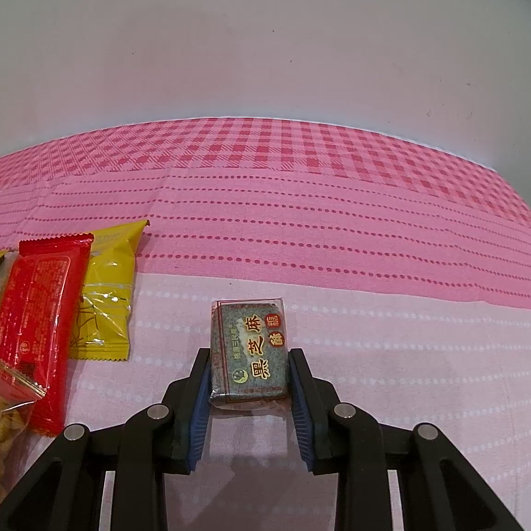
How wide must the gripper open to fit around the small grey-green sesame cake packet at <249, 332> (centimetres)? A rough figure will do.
3 centimetres
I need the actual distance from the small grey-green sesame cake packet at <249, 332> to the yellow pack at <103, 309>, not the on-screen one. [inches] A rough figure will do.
3 inches
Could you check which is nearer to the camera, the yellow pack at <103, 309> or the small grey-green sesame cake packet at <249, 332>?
the small grey-green sesame cake packet
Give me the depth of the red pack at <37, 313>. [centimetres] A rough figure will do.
12 centimetres
